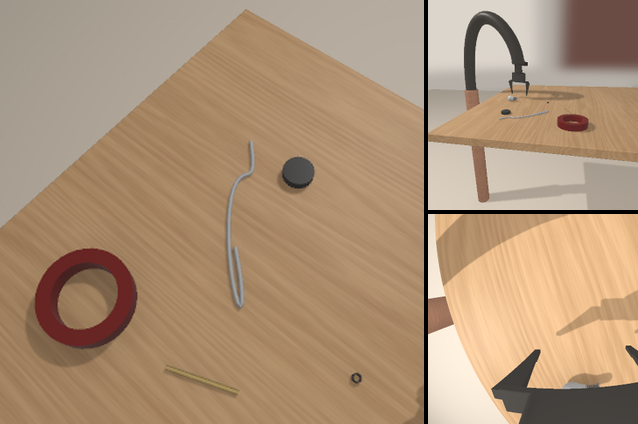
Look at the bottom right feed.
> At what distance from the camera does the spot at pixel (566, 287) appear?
~172 millimetres
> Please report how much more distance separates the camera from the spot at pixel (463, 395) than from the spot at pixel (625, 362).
~1468 millimetres
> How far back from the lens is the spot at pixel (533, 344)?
~199 millimetres
